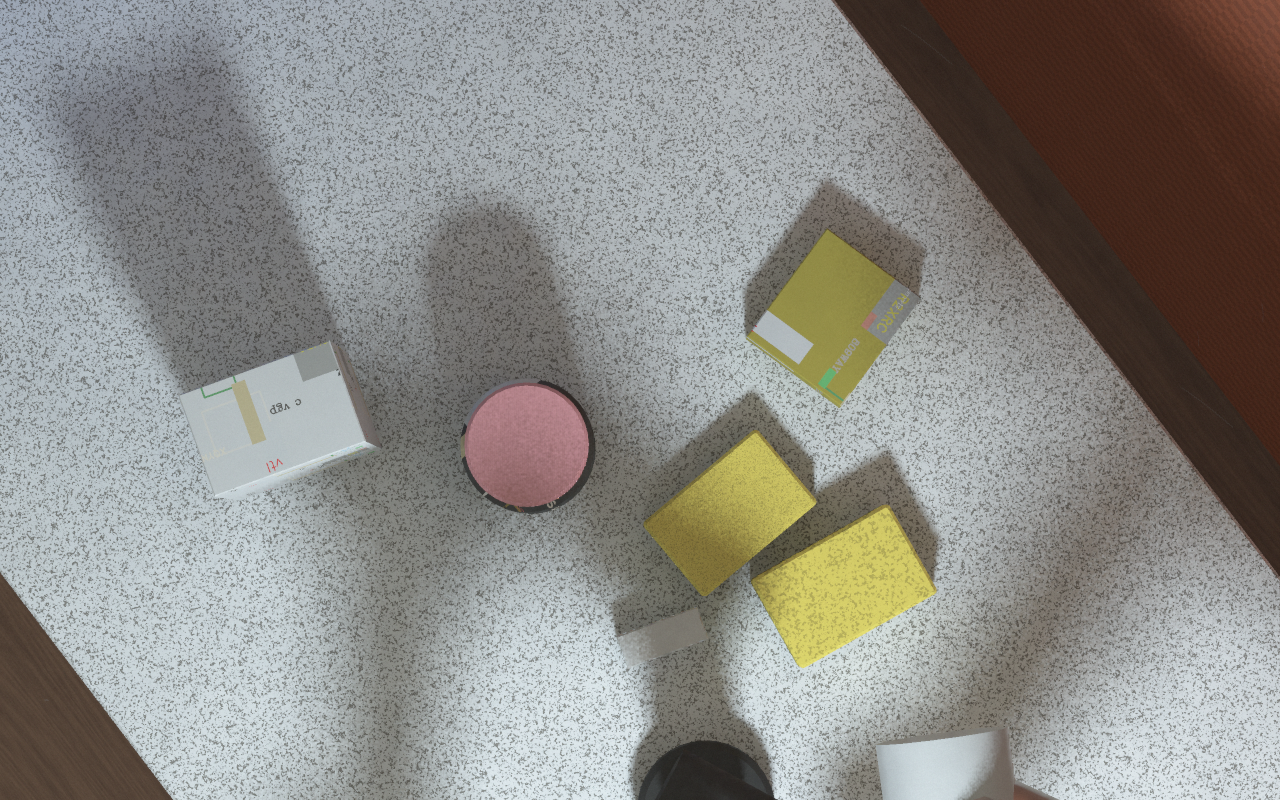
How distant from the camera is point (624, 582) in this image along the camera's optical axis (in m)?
2.69

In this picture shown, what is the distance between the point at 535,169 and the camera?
2695 millimetres

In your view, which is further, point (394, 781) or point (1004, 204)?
point (1004, 204)

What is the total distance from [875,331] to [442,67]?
1.061 feet

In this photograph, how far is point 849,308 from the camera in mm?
2662

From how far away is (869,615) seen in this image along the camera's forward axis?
2645 millimetres

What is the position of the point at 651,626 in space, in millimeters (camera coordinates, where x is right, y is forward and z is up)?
(7, 2658, -142)

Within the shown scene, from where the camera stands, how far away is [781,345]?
2661mm

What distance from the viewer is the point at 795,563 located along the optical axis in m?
2.65

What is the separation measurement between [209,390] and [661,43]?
1.273 ft

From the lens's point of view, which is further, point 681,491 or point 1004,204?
point 1004,204

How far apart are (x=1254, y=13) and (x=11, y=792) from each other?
4.933 ft

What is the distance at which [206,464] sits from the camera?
2.53 metres

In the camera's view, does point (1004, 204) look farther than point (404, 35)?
Yes

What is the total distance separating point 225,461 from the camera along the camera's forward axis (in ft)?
8.30

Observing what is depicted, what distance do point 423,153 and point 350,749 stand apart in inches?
14.99

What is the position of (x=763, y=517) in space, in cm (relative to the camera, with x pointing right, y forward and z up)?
(7.7, 265.8, -7.4)
